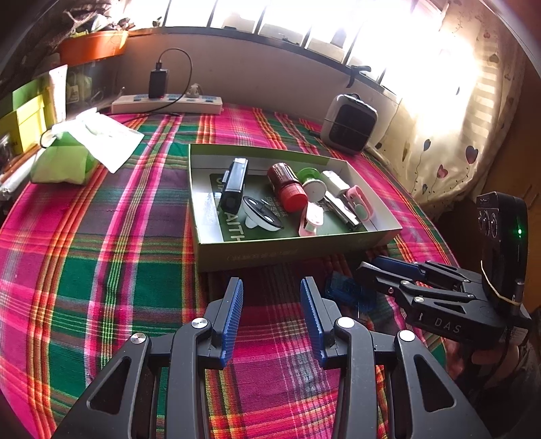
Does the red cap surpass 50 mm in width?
Nope
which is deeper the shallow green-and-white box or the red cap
The red cap
